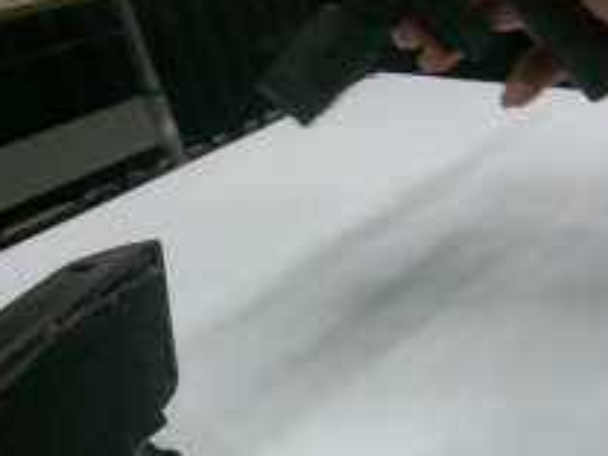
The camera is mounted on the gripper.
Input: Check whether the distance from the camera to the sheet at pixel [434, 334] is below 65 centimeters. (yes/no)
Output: yes
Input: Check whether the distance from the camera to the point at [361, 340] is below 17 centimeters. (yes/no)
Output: no
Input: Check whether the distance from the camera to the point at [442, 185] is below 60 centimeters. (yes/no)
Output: yes
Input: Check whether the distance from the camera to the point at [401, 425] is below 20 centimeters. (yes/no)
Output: no
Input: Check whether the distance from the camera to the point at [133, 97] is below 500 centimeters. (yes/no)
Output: yes
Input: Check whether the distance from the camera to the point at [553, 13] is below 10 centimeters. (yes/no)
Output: no
